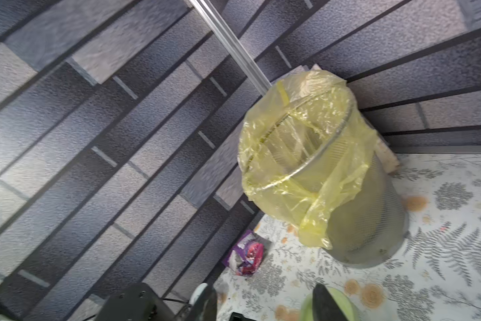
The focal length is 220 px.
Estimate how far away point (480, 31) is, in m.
0.35
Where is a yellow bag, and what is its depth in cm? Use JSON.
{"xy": [308, 140], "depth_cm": 50.7}
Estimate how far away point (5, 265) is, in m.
0.55
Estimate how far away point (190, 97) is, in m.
0.71
